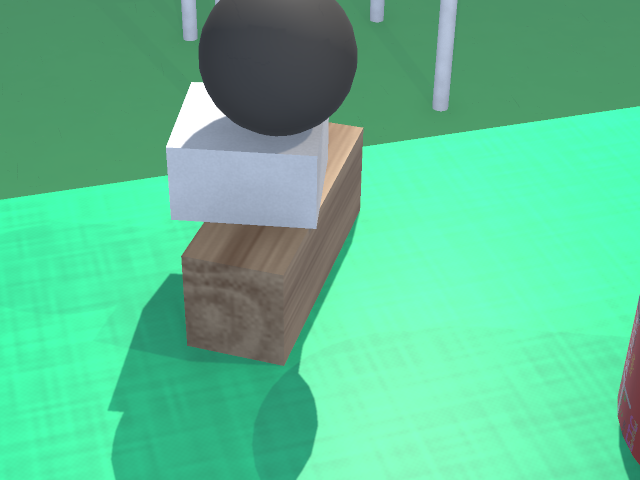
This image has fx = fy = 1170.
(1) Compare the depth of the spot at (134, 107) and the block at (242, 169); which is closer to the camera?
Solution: The block at (242, 169)
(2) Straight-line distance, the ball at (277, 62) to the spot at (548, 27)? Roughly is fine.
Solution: 213 cm
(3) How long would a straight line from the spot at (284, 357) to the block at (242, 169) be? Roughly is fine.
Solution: 5 cm
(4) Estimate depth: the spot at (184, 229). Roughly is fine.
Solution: 38 cm
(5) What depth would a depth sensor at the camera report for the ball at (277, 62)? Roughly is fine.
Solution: 29 cm
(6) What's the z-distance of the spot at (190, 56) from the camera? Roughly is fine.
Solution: 221 cm
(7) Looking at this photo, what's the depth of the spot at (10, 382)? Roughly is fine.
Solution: 32 cm
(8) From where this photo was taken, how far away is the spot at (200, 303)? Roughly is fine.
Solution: 32 cm
